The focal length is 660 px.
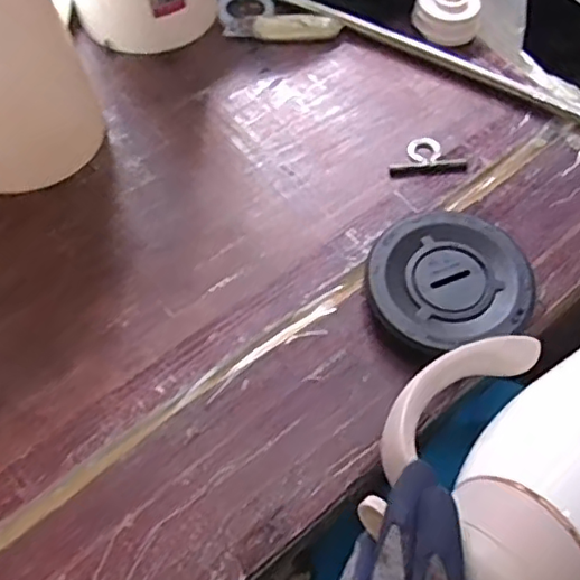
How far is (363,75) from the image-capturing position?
2.112ft

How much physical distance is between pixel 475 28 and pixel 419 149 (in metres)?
0.190

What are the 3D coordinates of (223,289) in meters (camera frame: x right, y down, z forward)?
(-0.050, 0.000, 0.528)

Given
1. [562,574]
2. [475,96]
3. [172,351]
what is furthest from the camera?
[475,96]

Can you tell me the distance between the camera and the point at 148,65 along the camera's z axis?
0.659 m

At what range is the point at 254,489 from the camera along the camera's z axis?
44.6 cm

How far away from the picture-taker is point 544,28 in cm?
80.9

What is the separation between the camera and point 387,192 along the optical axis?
1.867ft

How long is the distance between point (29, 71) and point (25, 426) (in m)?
0.257

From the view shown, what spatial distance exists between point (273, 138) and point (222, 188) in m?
0.071

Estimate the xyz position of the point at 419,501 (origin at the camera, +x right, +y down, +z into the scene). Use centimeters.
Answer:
(6.0, 9.7, 29.5)

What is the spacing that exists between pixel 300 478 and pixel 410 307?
147 mm

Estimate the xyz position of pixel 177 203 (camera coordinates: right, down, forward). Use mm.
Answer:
(-90, -71, 567)

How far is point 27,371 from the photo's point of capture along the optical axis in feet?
1.629

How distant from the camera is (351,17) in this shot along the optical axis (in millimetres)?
659

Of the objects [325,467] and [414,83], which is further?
[414,83]

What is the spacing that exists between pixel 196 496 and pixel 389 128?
364 mm

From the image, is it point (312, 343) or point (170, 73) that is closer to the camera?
point (312, 343)

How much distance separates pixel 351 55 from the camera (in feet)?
2.153

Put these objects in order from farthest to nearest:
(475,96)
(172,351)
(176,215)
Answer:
1. (475,96)
2. (176,215)
3. (172,351)

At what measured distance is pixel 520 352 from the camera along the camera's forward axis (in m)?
0.400

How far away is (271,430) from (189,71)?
0.370m

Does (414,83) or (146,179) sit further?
(414,83)
